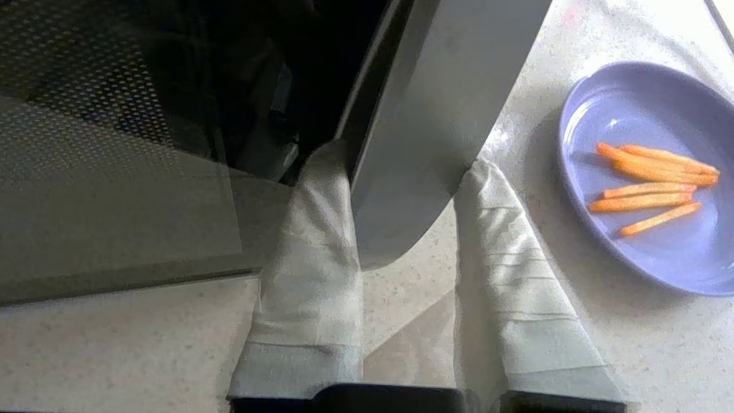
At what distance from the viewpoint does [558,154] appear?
0.34 metres

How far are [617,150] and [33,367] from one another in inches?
16.02

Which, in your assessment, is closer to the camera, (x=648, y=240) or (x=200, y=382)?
(x=200, y=382)

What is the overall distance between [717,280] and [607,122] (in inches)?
5.51

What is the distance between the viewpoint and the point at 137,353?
26.0 centimetres

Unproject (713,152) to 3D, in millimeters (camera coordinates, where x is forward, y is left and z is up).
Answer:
(390, -285, 45)

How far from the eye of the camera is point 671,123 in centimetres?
39.3

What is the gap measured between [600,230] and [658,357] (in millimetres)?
98

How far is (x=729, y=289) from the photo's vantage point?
0.34 meters

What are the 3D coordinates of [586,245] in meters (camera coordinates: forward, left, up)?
(0.351, -0.161, -0.028)

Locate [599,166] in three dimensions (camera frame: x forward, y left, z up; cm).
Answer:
(36.7, -17.9, 3.1)

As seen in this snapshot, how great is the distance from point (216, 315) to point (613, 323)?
0.27 meters

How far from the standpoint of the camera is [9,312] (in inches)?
9.89

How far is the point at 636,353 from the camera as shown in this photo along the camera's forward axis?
33.3cm

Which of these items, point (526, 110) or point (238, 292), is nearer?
point (238, 292)

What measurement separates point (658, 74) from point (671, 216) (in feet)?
0.39

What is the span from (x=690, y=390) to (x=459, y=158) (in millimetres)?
321

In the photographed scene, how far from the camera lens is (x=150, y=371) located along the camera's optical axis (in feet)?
0.85

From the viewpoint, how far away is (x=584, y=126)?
1.231 ft

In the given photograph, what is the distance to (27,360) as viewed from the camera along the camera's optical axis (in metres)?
0.25

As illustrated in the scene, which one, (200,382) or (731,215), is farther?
(731,215)
